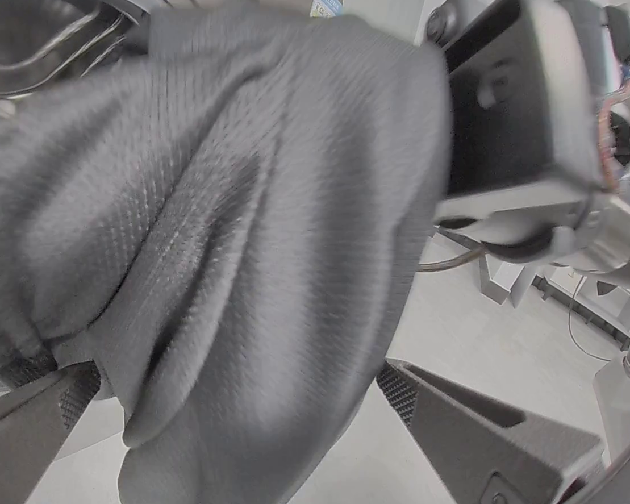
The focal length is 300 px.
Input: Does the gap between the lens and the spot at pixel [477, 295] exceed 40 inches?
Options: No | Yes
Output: Yes
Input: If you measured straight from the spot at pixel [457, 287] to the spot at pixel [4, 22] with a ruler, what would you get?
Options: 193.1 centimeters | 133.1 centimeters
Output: 193.1 centimeters
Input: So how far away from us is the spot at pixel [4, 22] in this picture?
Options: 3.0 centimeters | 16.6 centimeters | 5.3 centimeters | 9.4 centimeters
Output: 16.6 centimeters
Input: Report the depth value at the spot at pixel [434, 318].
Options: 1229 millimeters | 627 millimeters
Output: 1229 millimeters
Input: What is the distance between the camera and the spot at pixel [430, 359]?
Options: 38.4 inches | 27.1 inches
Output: 38.4 inches
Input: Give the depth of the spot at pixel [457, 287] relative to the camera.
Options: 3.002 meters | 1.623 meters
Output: 1.623 meters
